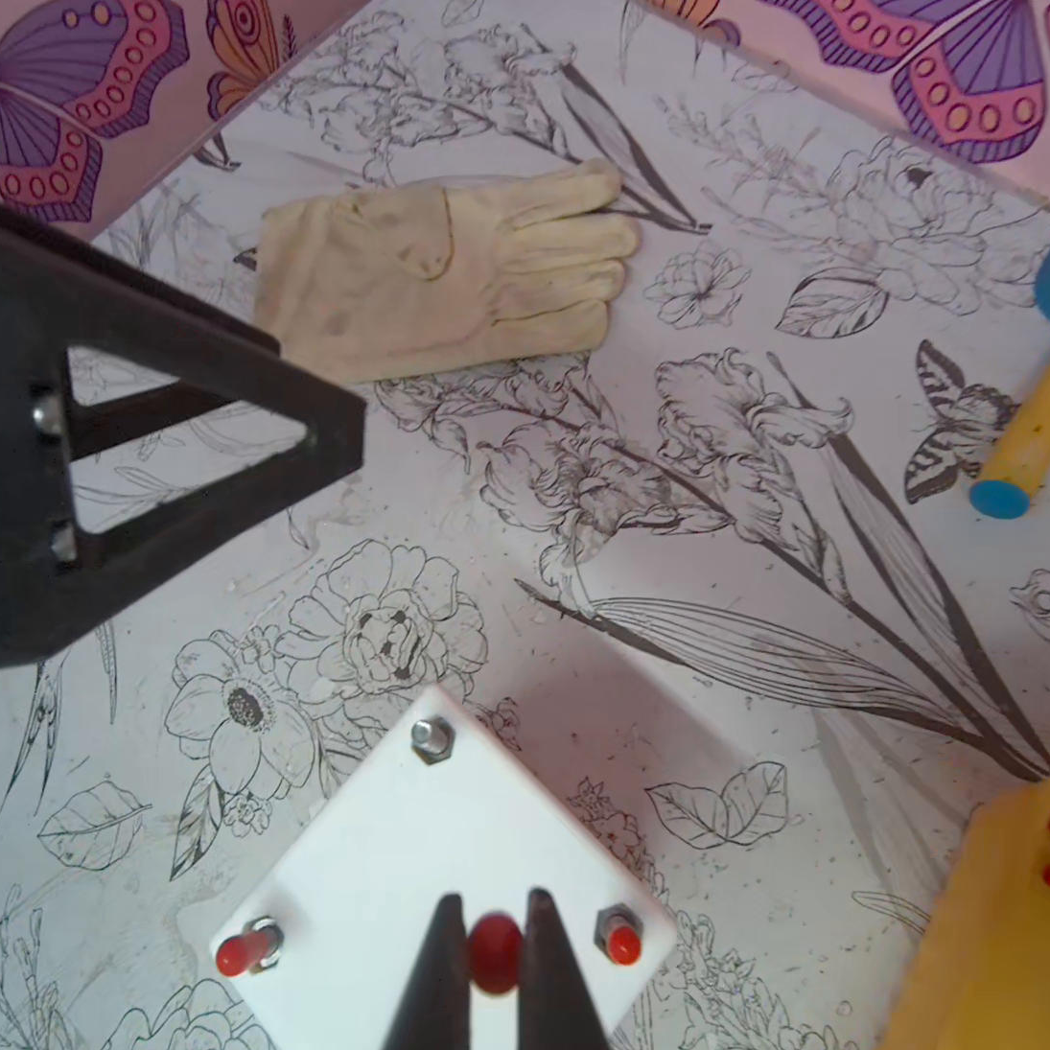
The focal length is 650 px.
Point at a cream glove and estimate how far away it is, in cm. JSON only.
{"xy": [422, 277], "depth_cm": 41.2}
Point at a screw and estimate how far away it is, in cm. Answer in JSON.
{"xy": [434, 736], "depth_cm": 21.8}
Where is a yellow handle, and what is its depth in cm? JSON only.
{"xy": [1022, 457], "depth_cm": 31.7}
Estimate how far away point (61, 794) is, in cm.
33.9
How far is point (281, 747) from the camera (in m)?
0.335
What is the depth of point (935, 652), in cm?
31.8
